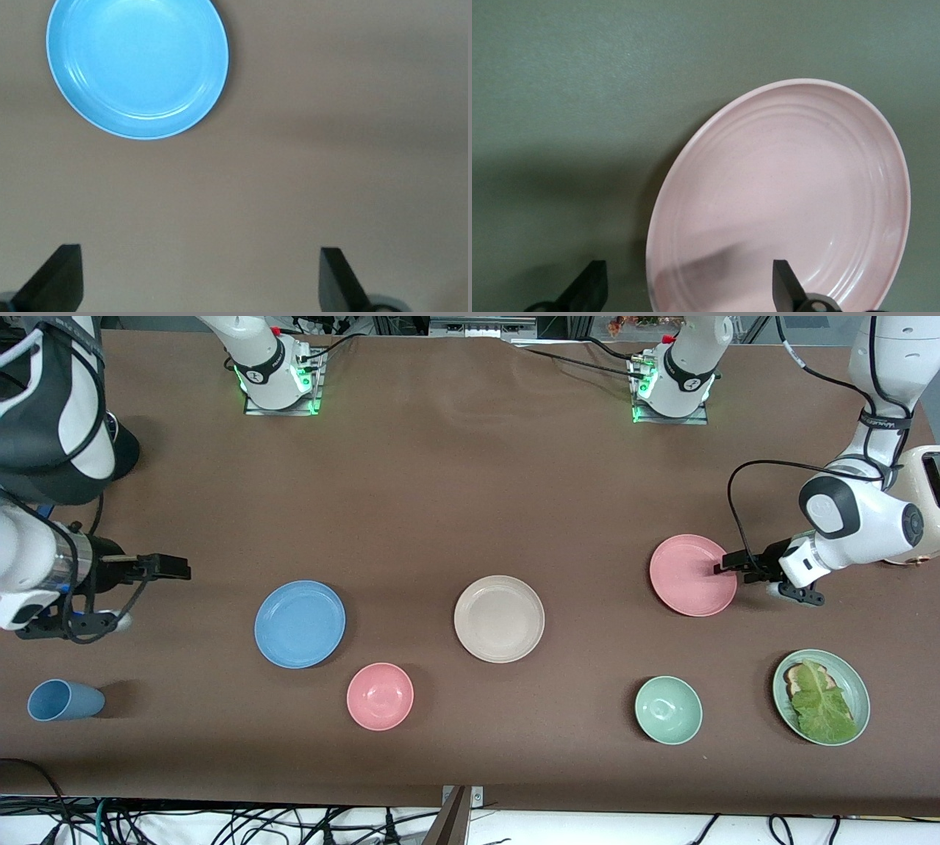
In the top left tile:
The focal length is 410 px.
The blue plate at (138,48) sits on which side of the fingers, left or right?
left

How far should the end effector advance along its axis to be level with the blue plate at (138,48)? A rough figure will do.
0.31 m

